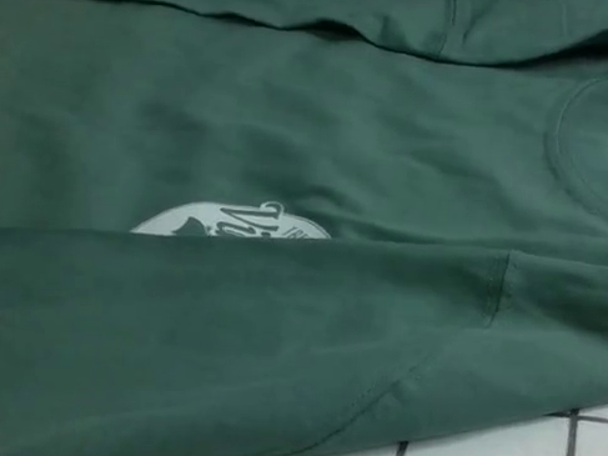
Prompt: Depth to pixel 284,250, please. A rough figure will do. Spell it out.
Response: forty centimetres

Prompt: Depth to pixel 59,332, please. A rough figure will do. Spell it out.
Response: thirty-seven centimetres

Prompt: Depth to pixel 539,65, please. A rough figure will do. Spell it out.
Response: fifty-four centimetres

